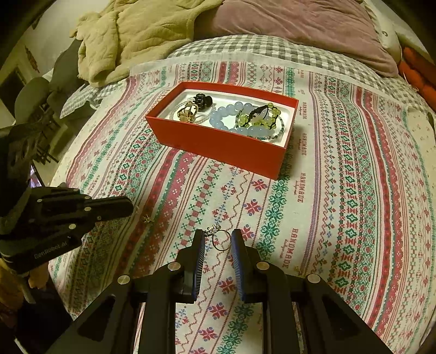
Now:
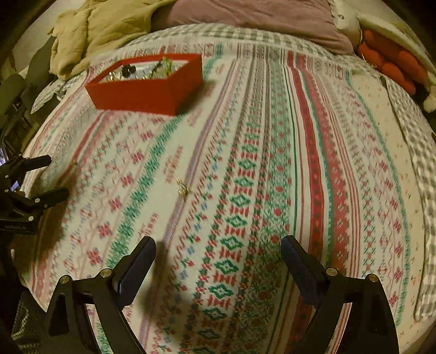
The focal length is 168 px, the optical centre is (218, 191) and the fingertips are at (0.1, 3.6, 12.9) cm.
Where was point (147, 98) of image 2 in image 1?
[246, 156]
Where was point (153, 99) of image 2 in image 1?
[254, 159]
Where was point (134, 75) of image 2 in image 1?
[214, 112]
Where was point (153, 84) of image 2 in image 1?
[261, 146]
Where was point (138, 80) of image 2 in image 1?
[236, 134]
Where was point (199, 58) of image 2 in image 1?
[294, 104]
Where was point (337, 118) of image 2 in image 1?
[403, 180]
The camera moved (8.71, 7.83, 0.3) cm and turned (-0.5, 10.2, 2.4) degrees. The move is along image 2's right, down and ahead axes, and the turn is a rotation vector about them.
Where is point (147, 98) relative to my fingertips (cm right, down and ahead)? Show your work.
Same point in image 1: (246, 156)
Lens distortion: too large to triangulate
Estimated depth ≈ 17.5 cm
Right of the camera ≈ -8.9 cm
Down from the camera ≈ -11.7 cm
Offset = (right, down, depth) − fingertips = (-8.9, -11.7, 17.5) − (0.1, 3.6, 12.9) = (-9.0, -15.3, 4.6) cm
If I closed now, would that point be between the fingertips? no
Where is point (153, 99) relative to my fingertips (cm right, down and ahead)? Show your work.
Same point in image 1: (254, 159)
Lens distortion: too large to triangulate
Estimated depth ≈ 17.5 cm
Right of the camera ≈ -8.1 cm
Down from the camera ≈ -11.4 cm
Offset = (right, down, depth) − fingertips = (-8.1, -11.4, 17.5) − (0.1, 3.6, 12.9) = (-8.2, -15.0, 4.6) cm
If I closed now, would that point be between the fingertips? no
